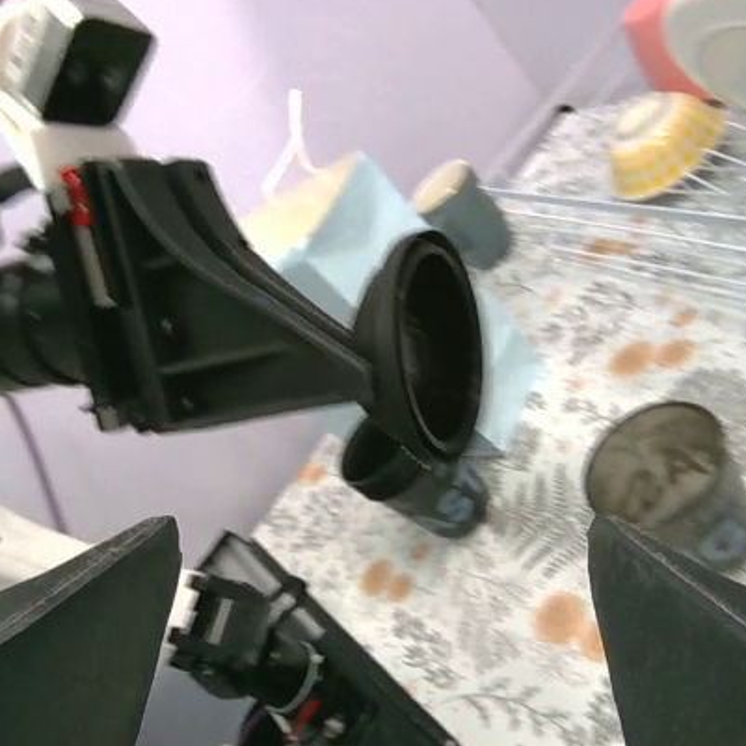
If the arm jogs its gripper a bit to the left in the camera image, does that move it toward or away from the cup @ (661, 471)?
[A] toward
[B] away from

[B] away from

Which side edge of the image, left or right, would the cup @ (661, 471) reach if pushed sideways along the longest route out?
[A] right
[B] left

[B] left

